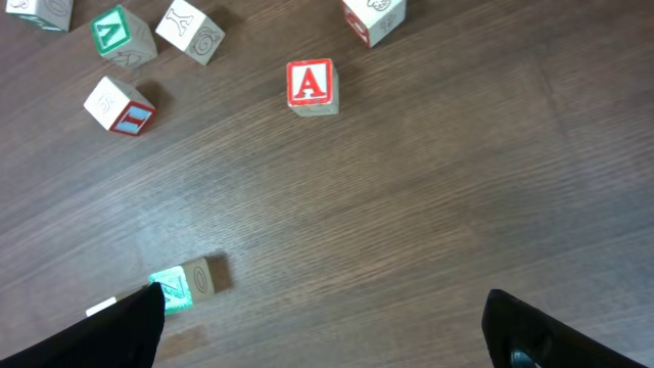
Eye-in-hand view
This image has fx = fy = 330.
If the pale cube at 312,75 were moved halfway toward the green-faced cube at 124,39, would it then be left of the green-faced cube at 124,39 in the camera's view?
no
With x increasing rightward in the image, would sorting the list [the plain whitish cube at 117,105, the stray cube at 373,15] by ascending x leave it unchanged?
yes
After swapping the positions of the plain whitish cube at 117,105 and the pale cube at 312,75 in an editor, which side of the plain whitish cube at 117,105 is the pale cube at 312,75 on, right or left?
left
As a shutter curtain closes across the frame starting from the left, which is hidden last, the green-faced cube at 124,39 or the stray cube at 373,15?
the stray cube
